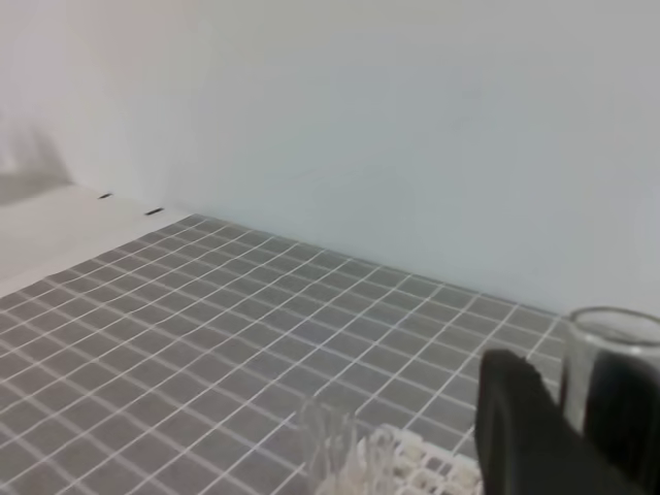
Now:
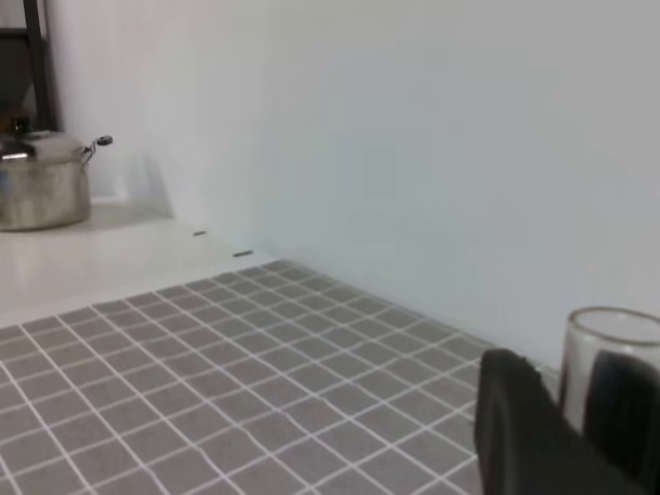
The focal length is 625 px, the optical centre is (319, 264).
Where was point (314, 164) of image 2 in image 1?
[211, 131]
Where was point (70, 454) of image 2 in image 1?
[90, 393]
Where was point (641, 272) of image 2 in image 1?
[468, 201]
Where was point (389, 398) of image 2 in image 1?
[309, 314]
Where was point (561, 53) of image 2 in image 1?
[401, 48]
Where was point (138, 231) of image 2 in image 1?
[46, 201]
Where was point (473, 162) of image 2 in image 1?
[346, 128]
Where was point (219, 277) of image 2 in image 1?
[143, 237]
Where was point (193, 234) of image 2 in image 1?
[98, 198]
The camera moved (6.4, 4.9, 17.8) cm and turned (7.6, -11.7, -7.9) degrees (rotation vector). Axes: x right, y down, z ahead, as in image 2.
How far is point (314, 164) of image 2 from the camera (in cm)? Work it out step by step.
Same point in image 1: (211, 131)
Lens distortion: small
Without the rotation = (211, 131) rotated by (-7.6, 11.7, 7.9) degrees = (353, 212)
Disparity in y = 212 - 164 = 48 px
Pixels from centre = 212 - 264 = -52 px
Depth = (focal length * move down - pixels from centre * move ahead) / disparity = (625 * 4.9 - (-52) * 17.8) / 48 = (3062.5 - (-925.6)) / 48 = 3988.1 / 48 = 83.1 cm
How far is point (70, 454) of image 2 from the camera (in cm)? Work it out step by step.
Same point in image 1: (90, 393)
Lens distortion: small
Without the rotation = (90, 393) rotated by (-7.6, 11.7, 7.9) degrees = (201, 449)
Disparity in x = 201 - 70 = 131 px
Pixels from centre = 201 - 319 = -118 px
Depth = (focal length * move right - pixels from centre * move ahead) / disparity = (625 * 6.4 - (-118) * 17.8) / 131 = (4000 - (-2100.4)) / 131 = 6100.4 / 131 = 46.6 cm
